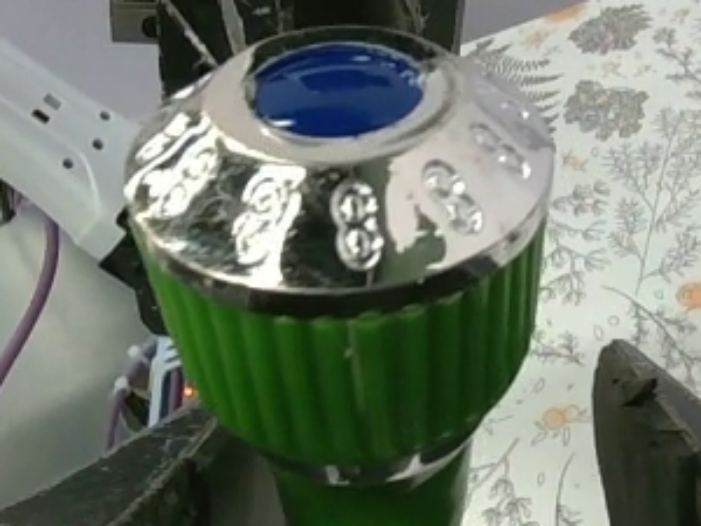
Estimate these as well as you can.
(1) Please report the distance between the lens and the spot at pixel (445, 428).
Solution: The spot at pixel (445, 428) sits about 9.7 cm away.
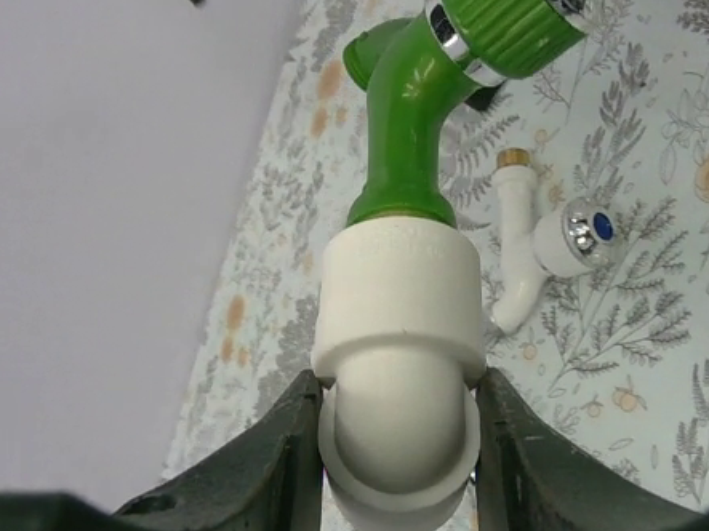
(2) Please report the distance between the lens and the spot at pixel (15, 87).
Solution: The spot at pixel (15, 87) sits about 60.6 cm away.
